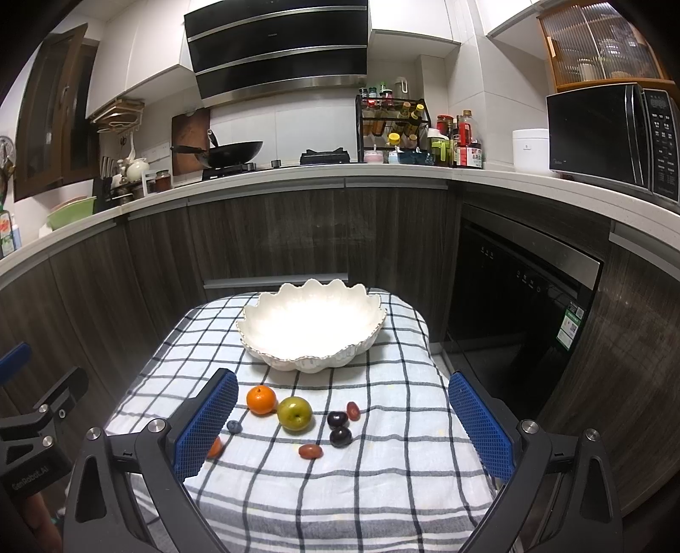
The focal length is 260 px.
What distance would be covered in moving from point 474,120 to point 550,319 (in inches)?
30.80

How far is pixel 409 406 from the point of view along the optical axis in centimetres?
34.9

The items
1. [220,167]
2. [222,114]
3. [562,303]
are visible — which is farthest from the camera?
[222,114]

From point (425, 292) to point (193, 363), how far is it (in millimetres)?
834

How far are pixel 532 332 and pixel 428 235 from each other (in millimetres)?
525

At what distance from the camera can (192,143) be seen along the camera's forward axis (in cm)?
115.3

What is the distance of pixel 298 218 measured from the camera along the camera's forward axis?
86.3cm

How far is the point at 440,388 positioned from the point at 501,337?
36.6cm

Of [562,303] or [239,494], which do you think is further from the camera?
[562,303]

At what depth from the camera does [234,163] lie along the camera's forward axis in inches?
39.09

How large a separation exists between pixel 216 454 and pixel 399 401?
274mm

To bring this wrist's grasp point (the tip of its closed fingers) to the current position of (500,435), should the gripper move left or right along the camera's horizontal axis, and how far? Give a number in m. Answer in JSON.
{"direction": "right", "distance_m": 0.049}

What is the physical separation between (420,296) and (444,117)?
2.850 feet

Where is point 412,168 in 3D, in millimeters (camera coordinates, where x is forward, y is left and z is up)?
(762, -225, 403)

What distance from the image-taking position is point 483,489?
0.686 feet

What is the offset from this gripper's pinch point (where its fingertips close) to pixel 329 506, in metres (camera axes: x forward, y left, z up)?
(0.088, 0.016, -0.198)

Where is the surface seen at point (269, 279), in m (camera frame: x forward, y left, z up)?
(0.958, 0.277, 0.049)

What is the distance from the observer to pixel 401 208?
0.847 metres

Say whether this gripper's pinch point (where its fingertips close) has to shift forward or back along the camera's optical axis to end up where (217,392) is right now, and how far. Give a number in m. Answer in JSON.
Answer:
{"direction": "back", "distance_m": 0.043}

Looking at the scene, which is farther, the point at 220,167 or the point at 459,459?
the point at 220,167

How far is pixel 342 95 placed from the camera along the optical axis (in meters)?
1.098

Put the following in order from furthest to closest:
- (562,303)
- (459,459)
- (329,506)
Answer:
(562,303) → (459,459) → (329,506)

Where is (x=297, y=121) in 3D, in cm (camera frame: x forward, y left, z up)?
(116.7, 24.4, 90.7)

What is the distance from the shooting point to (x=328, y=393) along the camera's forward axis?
15.33 inches

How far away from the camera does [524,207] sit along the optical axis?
46.2 centimetres

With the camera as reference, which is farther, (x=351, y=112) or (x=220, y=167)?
(x=351, y=112)

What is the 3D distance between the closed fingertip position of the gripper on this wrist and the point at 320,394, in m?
0.290
